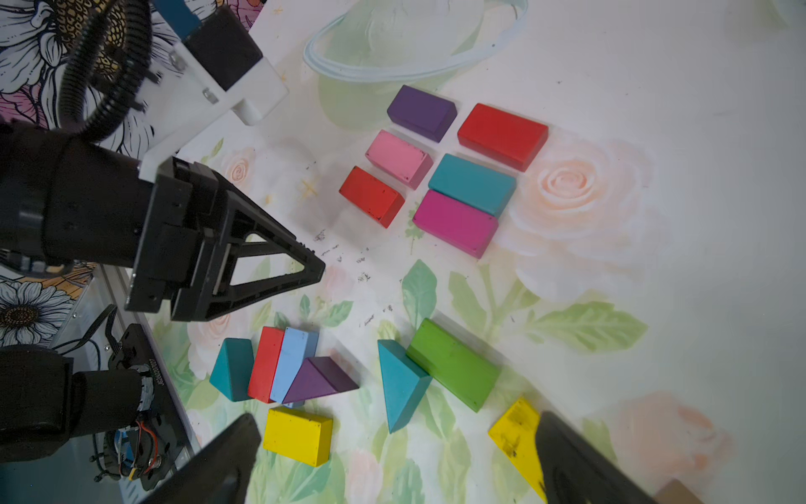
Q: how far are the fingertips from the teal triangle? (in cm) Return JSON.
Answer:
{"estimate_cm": 9.7}
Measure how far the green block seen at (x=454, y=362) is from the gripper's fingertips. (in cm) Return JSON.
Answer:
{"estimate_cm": 10.4}
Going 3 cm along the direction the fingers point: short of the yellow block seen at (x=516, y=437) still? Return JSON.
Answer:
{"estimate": true}
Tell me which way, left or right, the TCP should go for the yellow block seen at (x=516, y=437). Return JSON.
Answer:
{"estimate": "right"}
